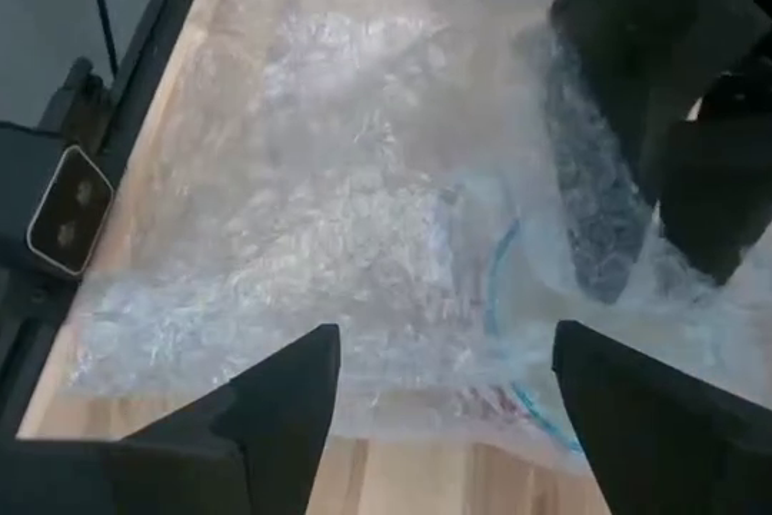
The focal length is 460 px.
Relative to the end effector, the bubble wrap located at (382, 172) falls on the left.
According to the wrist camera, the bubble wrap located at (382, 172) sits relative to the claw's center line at 0.9 cm up.
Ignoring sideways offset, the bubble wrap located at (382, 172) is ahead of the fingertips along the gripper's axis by 17.1 cm.
